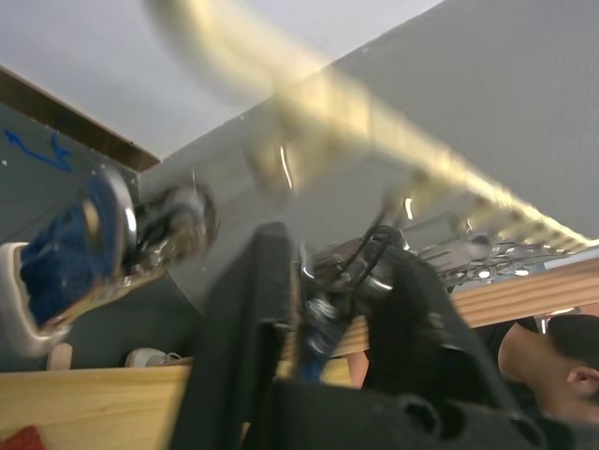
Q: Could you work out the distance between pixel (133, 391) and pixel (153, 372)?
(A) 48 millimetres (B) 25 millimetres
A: B
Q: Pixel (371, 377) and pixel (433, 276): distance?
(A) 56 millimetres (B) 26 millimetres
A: B
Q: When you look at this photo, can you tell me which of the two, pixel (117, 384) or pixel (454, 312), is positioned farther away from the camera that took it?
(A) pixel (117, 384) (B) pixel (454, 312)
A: A
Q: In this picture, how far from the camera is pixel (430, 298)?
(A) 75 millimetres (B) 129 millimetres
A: A
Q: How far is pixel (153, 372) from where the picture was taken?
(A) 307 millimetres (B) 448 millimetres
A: A
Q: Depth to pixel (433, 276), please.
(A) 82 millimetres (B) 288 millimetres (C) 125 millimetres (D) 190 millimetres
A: A
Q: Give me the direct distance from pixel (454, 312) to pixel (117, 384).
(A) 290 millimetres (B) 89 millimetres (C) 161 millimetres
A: A
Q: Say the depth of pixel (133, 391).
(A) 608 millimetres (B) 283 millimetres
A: B
